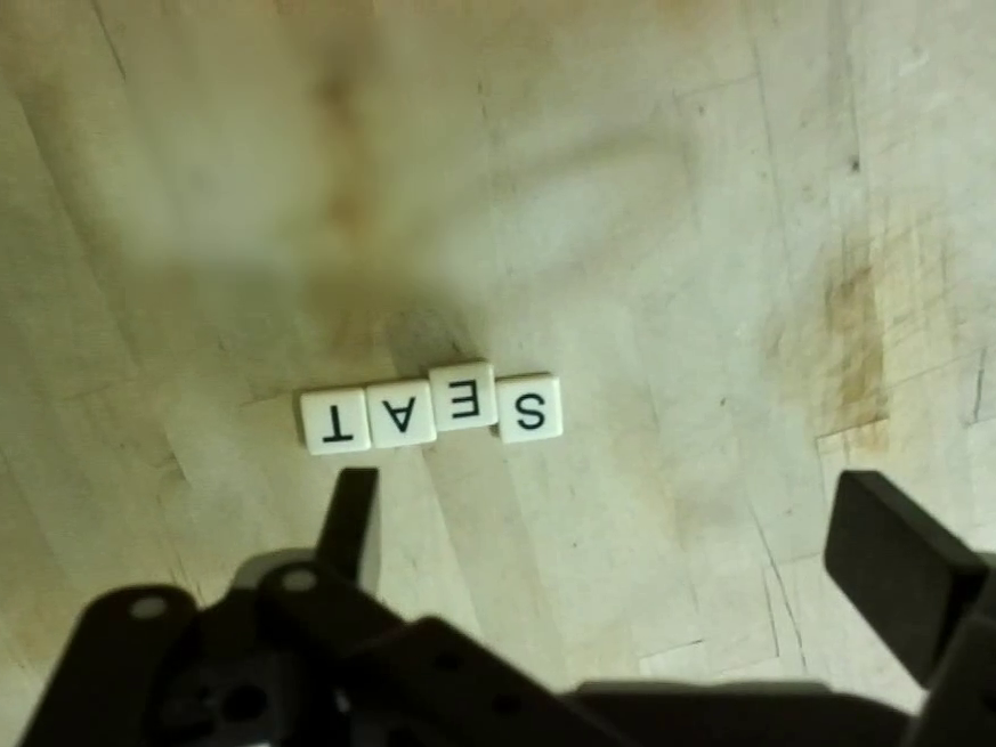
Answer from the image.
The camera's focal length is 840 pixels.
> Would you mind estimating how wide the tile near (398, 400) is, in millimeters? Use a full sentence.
The width across the tile near (398, 400) works out to 19 millimeters.
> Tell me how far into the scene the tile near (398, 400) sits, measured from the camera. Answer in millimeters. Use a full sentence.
The estimated depth of the tile near (398, 400) from the camera is 243 millimeters.
